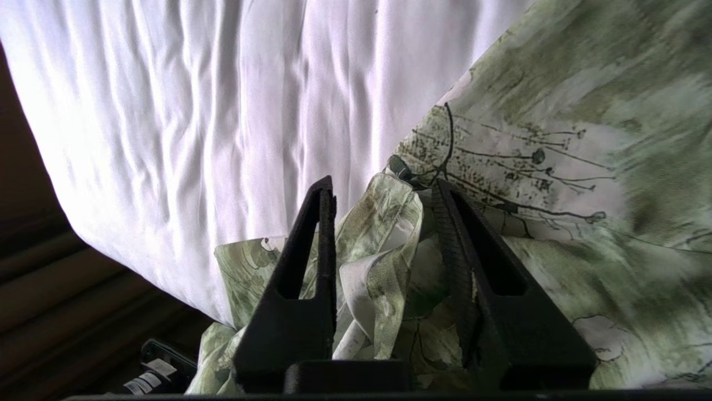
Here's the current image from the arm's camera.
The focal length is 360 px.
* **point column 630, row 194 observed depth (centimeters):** 17.8
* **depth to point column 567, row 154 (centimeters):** 19.0
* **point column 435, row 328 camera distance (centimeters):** 21.0
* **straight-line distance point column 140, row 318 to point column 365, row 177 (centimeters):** 138.8
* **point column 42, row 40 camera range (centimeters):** 41.6
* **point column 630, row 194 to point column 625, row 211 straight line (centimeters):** 0.9
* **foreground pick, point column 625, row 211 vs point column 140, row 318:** point column 625, row 211
